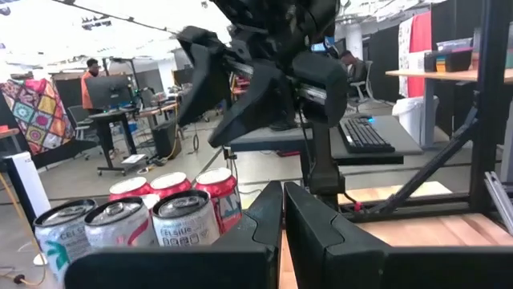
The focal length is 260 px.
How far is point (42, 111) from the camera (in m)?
4.576
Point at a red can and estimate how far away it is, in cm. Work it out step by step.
Location: (171, 184)
Edges: (153, 190), (186, 178)
Size in pixels = sqrt((186 - 153)^2 + (190 - 178)^2) = 35 px
Actual size ≈ 5.0 cm
Distance = focal length * actual size / size in pixels = 260 * 5.0 / 35 = 37.1 cm
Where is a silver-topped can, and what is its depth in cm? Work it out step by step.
Location: (186, 225)
Edges: (154, 227), (214, 214)
Size in pixels = sqrt((214 - 154)^2 + (227 - 214)^2) = 61 px
Actual size ≈ 5.5 cm
Distance = focal length * actual size / size in pixels = 260 * 5.5 / 61 = 23.4 cm
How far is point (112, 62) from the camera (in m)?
4.840
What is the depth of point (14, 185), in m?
1.970
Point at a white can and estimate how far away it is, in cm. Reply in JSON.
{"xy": [118, 221], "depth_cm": 23.4}
